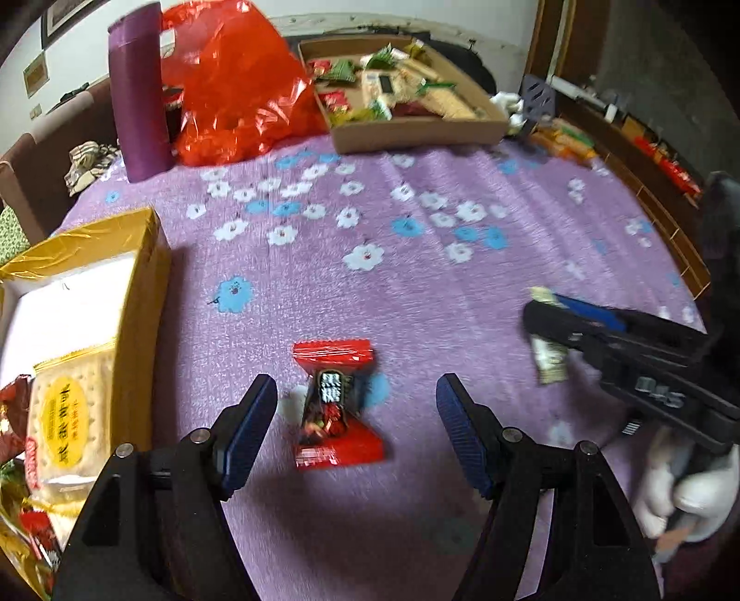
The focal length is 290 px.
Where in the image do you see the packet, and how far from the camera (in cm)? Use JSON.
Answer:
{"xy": [548, 358], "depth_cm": 13.3}

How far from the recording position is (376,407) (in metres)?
0.131

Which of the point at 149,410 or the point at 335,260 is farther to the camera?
the point at 335,260

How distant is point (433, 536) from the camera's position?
0.094m

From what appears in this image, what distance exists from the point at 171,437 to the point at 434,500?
132mm

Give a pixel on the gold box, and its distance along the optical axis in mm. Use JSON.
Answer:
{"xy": [144, 278], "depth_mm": 129}

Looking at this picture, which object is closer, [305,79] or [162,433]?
[162,433]

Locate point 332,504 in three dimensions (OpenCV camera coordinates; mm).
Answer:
(-11, 89, 103)

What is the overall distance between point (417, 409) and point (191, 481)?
0.105m

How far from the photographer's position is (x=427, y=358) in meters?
0.146

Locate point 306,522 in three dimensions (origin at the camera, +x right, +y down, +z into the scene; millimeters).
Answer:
(-22, 96, 97)

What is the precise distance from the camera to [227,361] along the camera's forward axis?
0.455 ft

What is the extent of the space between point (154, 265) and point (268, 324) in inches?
3.33

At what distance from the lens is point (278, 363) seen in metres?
0.140

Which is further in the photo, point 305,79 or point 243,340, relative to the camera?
point 305,79

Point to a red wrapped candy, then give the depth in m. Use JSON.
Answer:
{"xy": [334, 403], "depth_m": 0.115}

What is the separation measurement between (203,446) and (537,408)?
0.160 m

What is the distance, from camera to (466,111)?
261 mm

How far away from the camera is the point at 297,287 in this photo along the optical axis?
6.60 inches

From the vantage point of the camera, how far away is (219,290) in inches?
6.42
